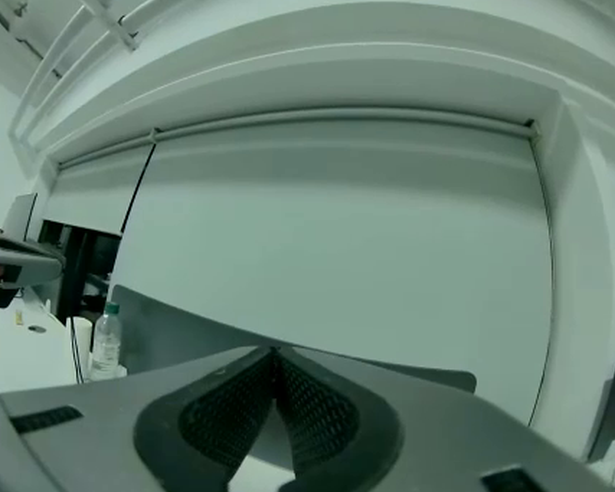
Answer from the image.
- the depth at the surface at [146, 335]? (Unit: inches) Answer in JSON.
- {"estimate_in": 15.4}
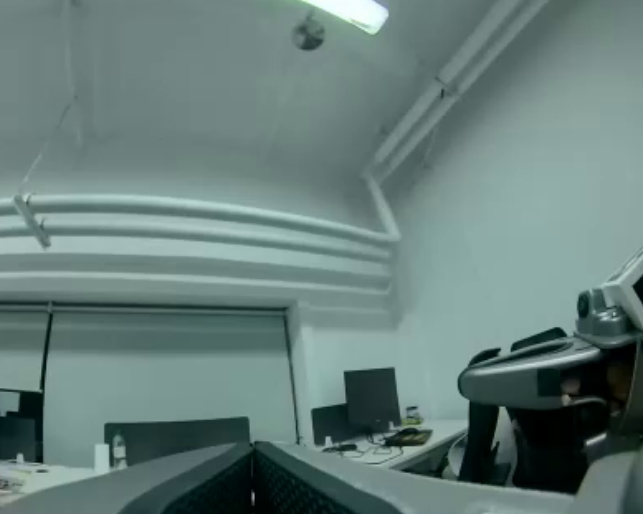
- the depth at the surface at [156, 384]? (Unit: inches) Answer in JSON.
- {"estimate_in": 47.4}
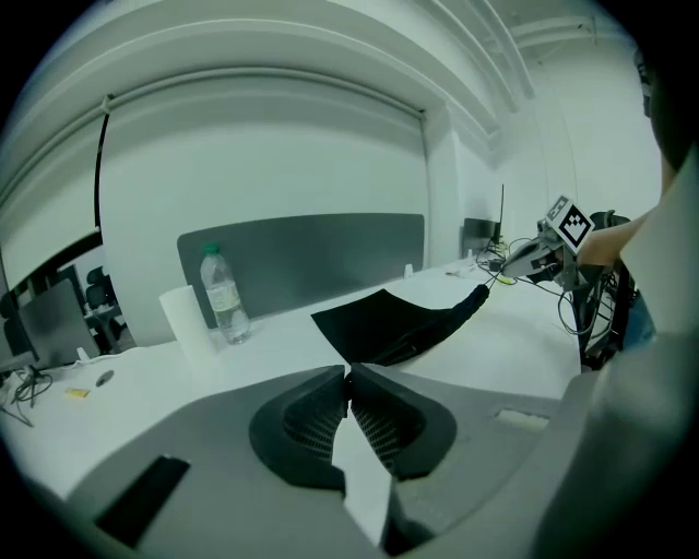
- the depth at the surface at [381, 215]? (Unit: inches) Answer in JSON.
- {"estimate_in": 20.4}
